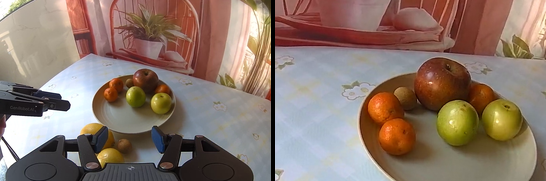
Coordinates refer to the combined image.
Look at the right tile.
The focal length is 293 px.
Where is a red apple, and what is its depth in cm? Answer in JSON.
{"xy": [442, 83], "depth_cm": 31.1}
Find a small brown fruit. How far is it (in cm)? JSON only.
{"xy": [405, 98], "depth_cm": 33.1}
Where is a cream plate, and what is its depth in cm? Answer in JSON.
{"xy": [480, 172], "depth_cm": 28.9}
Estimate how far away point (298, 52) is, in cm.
42.8
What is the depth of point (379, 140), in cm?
28.3
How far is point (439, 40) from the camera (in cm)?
58.2
